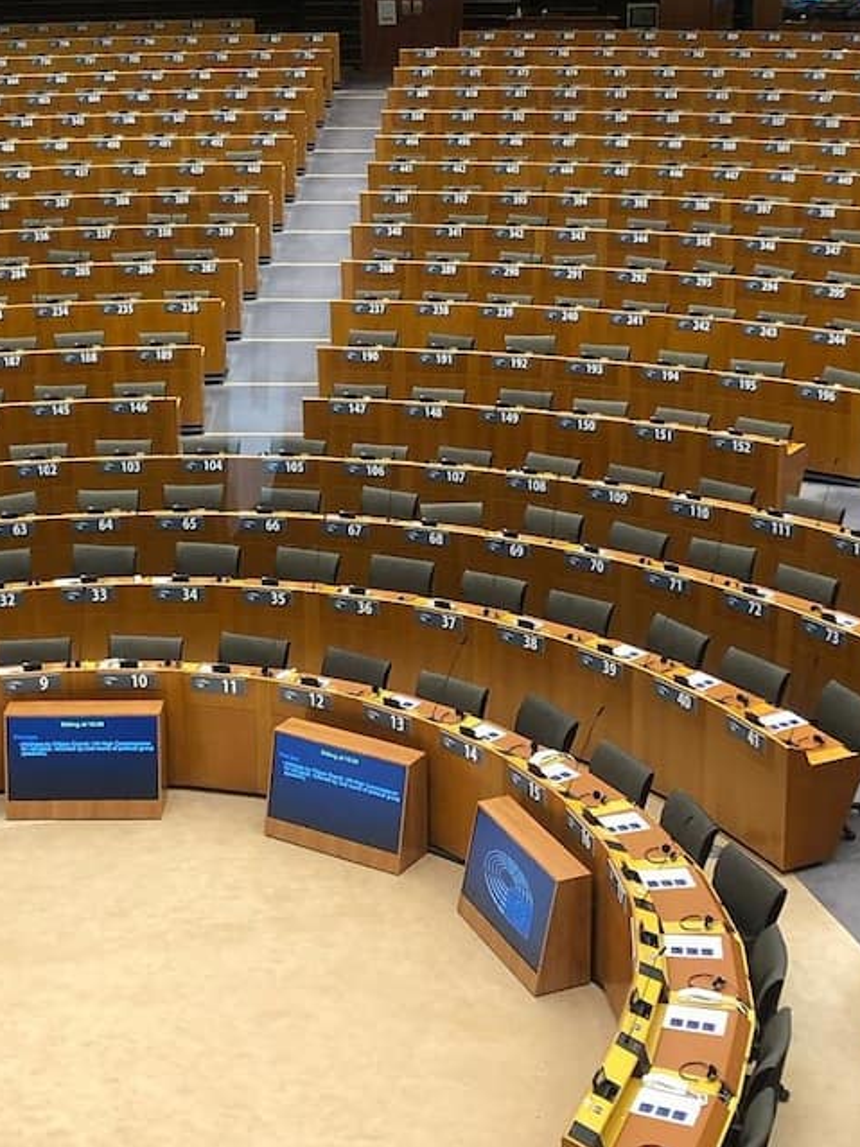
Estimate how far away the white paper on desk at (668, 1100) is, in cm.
627.3
